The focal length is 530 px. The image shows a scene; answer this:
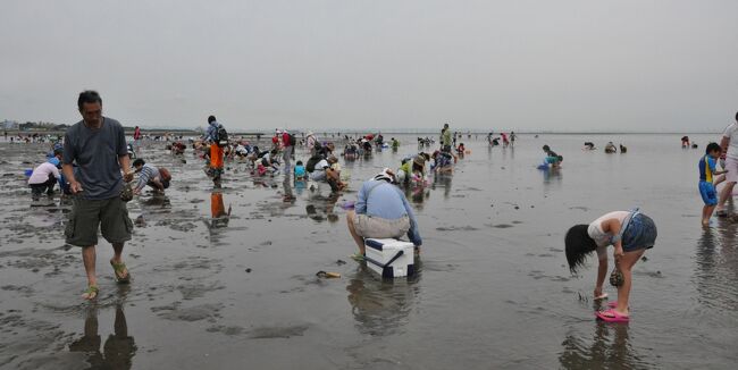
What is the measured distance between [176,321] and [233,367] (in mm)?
1235

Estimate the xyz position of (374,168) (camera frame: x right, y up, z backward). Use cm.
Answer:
(25, 82, -2628)

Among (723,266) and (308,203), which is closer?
(723,266)

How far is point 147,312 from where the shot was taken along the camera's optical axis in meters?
5.39

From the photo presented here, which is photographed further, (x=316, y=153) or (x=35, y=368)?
(x=316, y=153)

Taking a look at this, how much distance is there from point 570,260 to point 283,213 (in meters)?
7.16

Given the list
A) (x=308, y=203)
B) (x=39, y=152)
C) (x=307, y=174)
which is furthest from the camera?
(x=39, y=152)

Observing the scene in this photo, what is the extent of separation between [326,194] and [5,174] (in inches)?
554

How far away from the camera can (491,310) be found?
5641 mm

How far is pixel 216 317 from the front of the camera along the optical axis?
5309mm

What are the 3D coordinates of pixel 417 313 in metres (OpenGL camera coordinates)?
(0.50, -1.34, -5.50)

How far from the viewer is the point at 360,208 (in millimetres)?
7543

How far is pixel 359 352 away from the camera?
4.54 m

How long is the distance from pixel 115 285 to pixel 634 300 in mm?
6050

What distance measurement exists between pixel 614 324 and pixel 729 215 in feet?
27.7

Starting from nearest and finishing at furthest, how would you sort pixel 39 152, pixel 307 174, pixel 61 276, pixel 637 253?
pixel 637 253 < pixel 61 276 < pixel 307 174 < pixel 39 152

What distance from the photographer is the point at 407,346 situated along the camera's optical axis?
4.68 meters

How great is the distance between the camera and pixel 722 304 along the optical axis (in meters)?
5.81

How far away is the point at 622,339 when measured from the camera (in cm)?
489

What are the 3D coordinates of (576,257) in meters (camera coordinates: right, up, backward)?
(2.27, -0.79, -5.80)

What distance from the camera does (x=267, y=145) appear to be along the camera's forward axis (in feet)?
191

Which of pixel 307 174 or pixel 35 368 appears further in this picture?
pixel 307 174

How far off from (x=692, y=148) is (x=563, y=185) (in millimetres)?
48123
